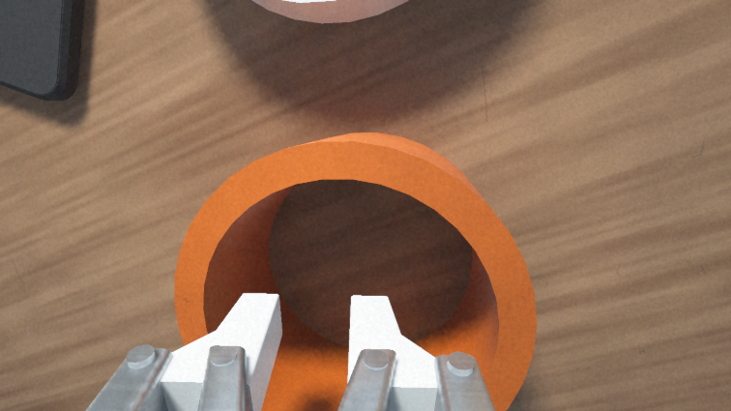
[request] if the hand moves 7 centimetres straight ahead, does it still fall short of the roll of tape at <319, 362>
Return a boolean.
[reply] False
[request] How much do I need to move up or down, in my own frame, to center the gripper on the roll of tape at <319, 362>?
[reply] Down 4.5 centimetres.
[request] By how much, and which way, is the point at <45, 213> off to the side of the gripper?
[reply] Left 12.0 centimetres.
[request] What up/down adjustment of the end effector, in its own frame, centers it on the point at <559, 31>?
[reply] Up 6.4 centimetres.
